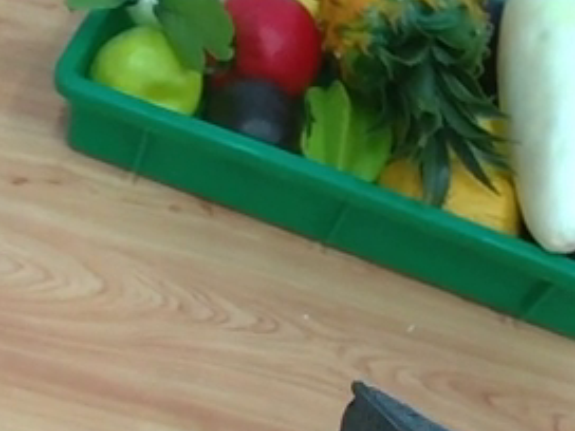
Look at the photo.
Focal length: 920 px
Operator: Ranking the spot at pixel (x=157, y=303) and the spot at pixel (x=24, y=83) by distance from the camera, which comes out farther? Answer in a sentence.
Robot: The spot at pixel (x=24, y=83) sits farther back.
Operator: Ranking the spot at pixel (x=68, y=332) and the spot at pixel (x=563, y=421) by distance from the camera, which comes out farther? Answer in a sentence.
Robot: The spot at pixel (x=563, y=421) sits farther back.
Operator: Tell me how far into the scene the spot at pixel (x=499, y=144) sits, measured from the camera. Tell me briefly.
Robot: Somewhere near 578mm.
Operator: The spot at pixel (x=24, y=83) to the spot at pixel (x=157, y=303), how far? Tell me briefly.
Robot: Best guess: 188mm.
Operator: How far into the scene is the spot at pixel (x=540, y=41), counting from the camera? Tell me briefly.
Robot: Somewhere near 579mm.
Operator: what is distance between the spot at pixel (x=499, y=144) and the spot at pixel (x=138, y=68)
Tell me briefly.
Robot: Estimated: 216mm.
